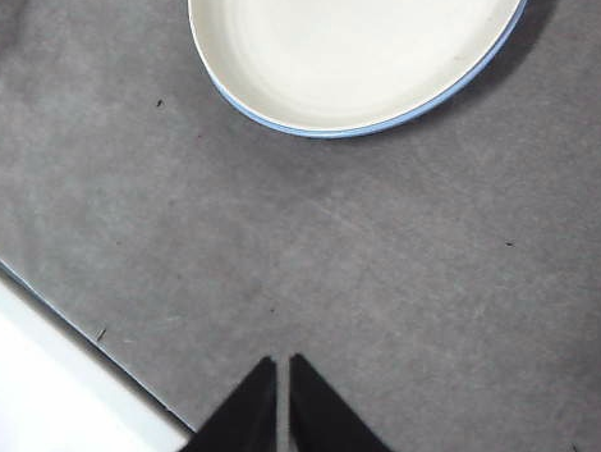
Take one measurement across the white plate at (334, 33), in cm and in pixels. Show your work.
Physical span ≈ 18.9 cm
Edge pixels: (193, 33), (508, 33)
Span in the image = 508 - 193 = 315 px
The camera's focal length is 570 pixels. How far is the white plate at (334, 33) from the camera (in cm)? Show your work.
Distance = focal length * physical span / span in the image = 570 * 18.9 / 315 = 34.2 cm
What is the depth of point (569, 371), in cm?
26.9
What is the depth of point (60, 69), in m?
0.434
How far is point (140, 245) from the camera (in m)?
0.370
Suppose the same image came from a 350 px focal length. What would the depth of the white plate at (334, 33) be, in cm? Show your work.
Distance = focal length * physical span / span in the image = 350 * 18.9 / 315 = 21.0 cm
